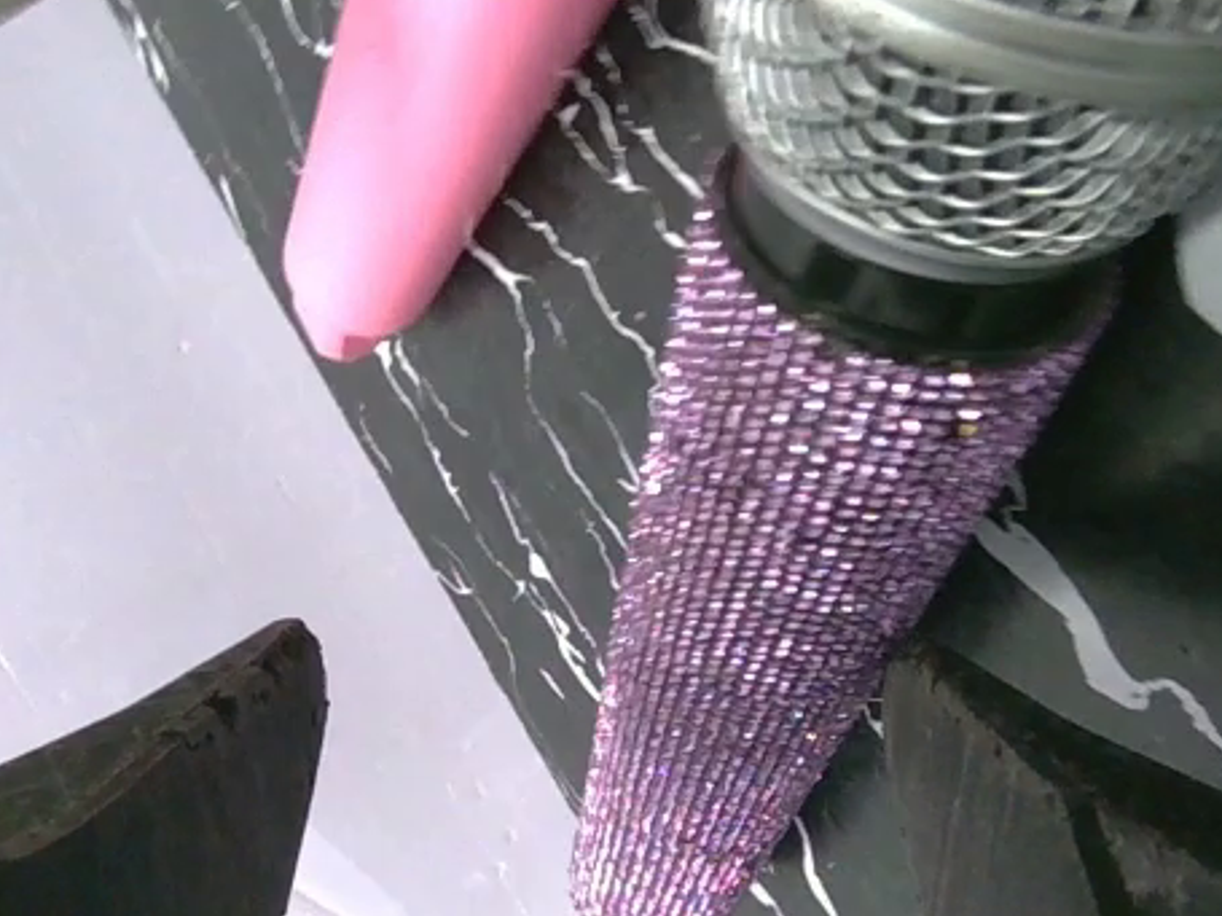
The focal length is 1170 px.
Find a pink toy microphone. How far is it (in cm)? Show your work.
Pixel: (441, 95)
Edge pixels: (344, 4), (537, 125)
Size in the image = sqrt((537 - 344)^2 + (125 - 4)^2) = 228 px
Actual size ≈ 3.1 cm
Distance from the camera = focal length * actual size / size in the image = 1170 * 3.1 / 228 = 15.9 cm
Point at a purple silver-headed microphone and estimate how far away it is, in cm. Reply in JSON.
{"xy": [844, 471], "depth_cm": 11.5}
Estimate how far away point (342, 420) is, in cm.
36.6
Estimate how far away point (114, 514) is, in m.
0.336
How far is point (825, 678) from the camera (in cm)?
14.8
